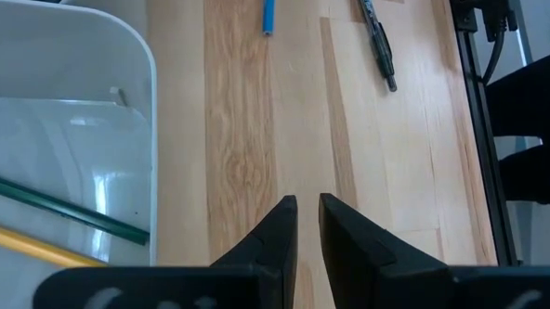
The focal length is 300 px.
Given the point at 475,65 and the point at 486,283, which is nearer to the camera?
the point at 486,283

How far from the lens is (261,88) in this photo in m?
0.21

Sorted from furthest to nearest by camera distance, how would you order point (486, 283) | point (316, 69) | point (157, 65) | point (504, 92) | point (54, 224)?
1. point (504, 92)
2. point (316, 69)
3. point (157, 65)
4. point (54, 224)
5. point (486, 283)

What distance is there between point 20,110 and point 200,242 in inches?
4.86

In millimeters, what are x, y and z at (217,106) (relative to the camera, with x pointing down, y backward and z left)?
(-32, -203, 38)

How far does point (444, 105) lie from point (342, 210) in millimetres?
222

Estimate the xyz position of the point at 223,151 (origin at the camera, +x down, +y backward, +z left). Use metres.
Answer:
(-0.002, -0.198, 0.034)

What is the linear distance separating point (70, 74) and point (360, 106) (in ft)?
0.62

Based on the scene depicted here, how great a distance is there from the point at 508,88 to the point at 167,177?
0.92m

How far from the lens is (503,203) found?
0.26 metres

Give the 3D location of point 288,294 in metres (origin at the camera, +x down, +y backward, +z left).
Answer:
(0.033, -0.070, -0.003)

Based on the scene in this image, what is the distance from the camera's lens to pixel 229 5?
8.64 inches

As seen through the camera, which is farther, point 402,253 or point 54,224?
point 54,224

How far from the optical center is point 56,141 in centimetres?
16.9

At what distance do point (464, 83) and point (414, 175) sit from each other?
10.8 cm

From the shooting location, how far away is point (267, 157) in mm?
206

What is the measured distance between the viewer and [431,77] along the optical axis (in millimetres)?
262

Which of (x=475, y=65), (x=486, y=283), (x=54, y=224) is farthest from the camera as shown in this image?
(x=475, y=65)

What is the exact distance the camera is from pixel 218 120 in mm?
201

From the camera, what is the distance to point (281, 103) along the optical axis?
0.22 metres

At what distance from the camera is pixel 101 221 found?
0.16 meters

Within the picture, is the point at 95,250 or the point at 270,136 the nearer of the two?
the point at 95,250

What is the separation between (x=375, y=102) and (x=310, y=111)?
0.06 metres
